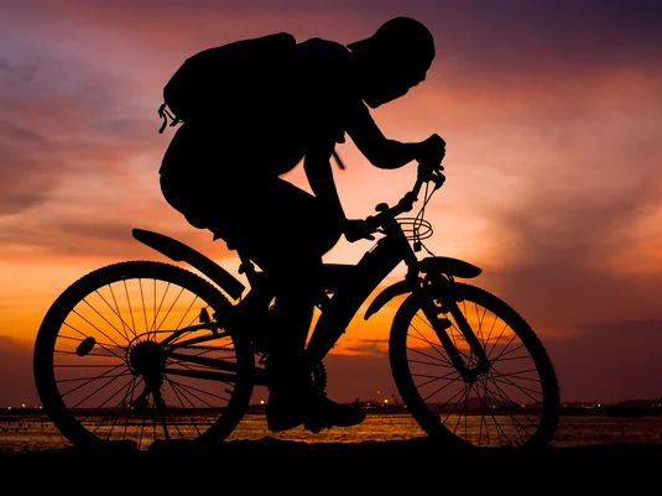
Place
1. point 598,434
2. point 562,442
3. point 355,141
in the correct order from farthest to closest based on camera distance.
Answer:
point 598,434 > point 562,442 > point 355,141

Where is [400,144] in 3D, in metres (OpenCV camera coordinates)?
(0.46, -0.69, 4.87)

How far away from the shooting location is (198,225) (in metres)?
4.82

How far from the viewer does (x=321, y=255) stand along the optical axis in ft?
15.8

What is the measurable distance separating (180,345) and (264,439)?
86 centimetres

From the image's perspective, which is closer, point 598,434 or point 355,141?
point 355,141

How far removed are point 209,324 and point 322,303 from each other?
0.79 meters

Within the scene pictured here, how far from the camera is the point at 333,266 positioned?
4.94m

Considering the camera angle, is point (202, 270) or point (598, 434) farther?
point (598, 434)

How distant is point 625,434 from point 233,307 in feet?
259

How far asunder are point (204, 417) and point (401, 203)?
204 centimetres

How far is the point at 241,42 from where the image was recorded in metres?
4.53

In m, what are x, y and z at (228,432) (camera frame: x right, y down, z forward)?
(-0.69, 1.23, 4.90)

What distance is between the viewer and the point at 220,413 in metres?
4.94

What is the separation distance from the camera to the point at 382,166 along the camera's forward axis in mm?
4785

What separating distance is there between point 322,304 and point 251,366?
63cm

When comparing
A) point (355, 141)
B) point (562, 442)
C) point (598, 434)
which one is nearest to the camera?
point (355, 141)

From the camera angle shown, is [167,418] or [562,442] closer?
[167,418]

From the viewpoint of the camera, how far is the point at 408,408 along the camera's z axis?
5116mm

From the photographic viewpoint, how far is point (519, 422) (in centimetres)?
506

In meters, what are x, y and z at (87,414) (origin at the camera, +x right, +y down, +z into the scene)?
(-1.69, 1.16, 5.06)

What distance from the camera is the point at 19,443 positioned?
52.4m

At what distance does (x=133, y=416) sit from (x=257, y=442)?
922 millimetres
